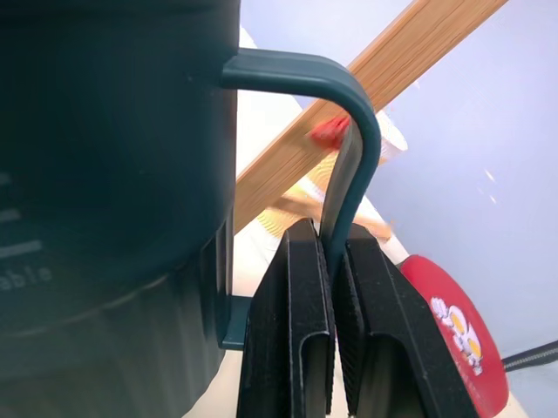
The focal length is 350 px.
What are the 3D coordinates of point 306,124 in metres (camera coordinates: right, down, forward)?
(0.015, -0.038, 0.158)

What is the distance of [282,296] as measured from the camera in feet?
0.218

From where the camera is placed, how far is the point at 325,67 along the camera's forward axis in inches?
2.52

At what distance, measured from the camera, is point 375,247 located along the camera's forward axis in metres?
0.077

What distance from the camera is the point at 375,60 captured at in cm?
13.7

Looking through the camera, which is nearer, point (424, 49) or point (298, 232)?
point (298, 232)

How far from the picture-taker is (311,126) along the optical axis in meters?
0.158

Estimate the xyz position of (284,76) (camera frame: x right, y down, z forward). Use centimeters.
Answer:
(0.2, -2.3, 6.1)

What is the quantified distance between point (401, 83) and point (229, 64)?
10.7 centimetres

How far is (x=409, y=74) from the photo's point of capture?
0.143 metres

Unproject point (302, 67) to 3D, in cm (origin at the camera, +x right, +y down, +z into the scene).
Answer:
(0.5, -2.6, 6.2)

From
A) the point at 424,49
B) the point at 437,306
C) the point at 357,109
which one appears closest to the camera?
the point at 357,109

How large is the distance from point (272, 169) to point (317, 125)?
0.031 m

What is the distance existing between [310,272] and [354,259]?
11 millimetres

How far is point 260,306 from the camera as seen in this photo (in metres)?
0.065

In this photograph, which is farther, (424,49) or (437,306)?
(437,306)

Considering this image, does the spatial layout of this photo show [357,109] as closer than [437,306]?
Yes

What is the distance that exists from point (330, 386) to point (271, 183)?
121 mm

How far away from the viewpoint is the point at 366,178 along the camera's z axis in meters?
0.068

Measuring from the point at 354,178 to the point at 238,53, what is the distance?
0.033 m

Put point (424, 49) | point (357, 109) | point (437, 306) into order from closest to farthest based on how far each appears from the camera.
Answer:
point (357, 109) < point (424, 49) < point (437, 306)

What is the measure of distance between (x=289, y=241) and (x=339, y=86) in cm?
3.4

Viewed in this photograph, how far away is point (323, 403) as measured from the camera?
6.6cm
